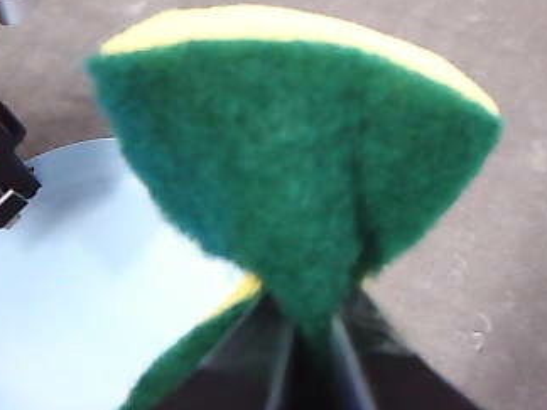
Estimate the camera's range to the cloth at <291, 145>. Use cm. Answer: 11.0 cm
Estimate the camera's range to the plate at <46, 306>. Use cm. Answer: 44.0 cm
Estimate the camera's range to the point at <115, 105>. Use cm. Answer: 12.0 cm
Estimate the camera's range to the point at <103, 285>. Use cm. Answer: 44.6 cm
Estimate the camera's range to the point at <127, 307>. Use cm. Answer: 43.9 cm
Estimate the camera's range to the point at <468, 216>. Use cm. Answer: 47.4 cm
